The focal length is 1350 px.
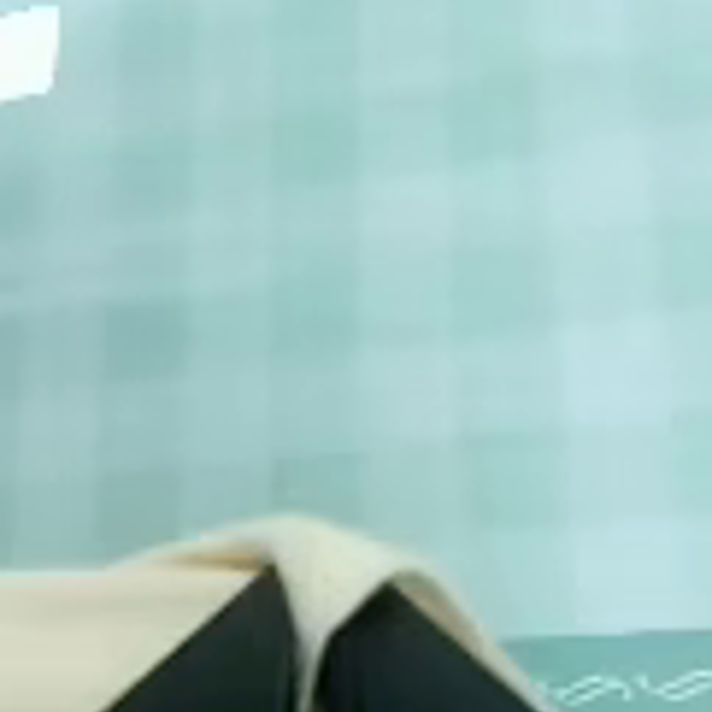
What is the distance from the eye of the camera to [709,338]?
0.511m

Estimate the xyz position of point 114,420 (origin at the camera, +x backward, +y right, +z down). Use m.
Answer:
(-0.570, -0.103, 0.028)

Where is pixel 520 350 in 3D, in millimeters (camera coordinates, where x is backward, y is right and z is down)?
(-529, 64, -2)

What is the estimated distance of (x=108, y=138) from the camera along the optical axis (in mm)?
621

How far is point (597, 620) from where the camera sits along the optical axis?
1.588 feet

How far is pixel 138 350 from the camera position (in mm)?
577

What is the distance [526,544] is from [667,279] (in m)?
0.116

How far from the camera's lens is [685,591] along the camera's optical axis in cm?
48.0

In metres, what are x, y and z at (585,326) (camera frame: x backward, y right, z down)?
(-0.525, 0.089, -0.011)

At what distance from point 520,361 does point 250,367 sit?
11.3 cm

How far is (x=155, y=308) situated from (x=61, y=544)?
0.353 ft

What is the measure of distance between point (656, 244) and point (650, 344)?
0.136 feet

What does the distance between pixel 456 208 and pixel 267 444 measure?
124 mm

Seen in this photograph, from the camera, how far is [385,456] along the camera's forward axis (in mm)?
530

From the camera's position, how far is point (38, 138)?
0.632m

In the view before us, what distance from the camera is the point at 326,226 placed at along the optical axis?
0.574 meters

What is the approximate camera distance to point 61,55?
2.113 feet

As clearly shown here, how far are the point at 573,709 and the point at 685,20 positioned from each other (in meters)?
0.279
